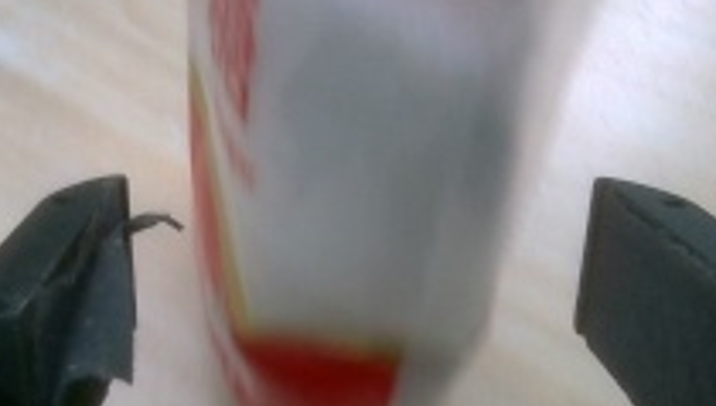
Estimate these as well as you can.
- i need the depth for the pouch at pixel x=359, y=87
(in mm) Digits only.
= 78
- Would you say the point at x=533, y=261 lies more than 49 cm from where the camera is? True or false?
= False.
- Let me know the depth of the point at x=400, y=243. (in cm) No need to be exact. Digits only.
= 9
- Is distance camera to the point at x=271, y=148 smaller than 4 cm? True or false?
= False.
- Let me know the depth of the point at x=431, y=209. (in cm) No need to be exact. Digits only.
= 8
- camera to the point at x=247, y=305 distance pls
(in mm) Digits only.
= 117
